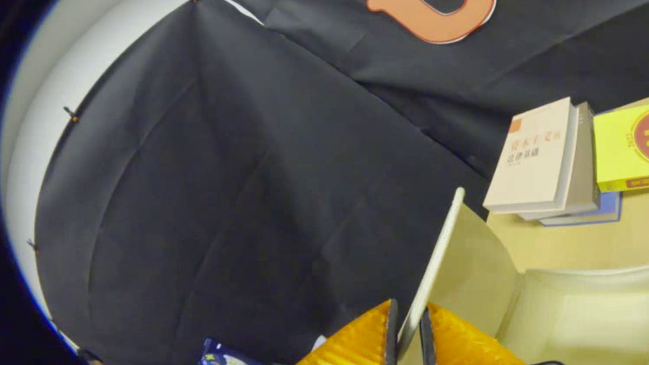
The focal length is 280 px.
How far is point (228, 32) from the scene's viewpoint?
1052 millimetres

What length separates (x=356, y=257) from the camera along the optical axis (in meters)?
0.927

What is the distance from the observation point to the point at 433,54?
0.701 meters

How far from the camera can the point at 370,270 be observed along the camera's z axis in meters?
0.918

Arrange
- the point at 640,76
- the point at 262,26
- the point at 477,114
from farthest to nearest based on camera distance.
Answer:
the point at 262,26 > the point at 477,114 > the point at 640,76

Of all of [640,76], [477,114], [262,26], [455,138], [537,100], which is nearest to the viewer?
[640,76]

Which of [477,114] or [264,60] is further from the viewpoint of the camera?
[264,60]

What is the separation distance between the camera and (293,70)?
1.004m

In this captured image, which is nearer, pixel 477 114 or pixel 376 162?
pixel 477 114

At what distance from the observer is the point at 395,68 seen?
81.5 centimetres

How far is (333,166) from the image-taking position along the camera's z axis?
96.0 cm

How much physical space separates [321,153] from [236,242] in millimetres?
474

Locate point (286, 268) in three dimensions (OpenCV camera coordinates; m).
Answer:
(-0.152, 0.341, 0.955)

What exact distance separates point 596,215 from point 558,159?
0.457 ft

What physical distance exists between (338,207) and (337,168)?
151 millimetres

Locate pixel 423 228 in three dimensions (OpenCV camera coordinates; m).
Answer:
(0.334, 0.184, 0.914)

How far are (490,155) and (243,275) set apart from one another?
1016 mm

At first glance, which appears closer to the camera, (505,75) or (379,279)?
(505,75)

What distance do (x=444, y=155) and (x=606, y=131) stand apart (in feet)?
2.058

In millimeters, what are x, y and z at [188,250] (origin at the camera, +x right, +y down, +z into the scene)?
(-530, 277, 922)

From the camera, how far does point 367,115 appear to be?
95.8cm

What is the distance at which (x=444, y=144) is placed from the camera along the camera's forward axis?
0.948 metres

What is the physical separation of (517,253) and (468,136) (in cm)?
55.0
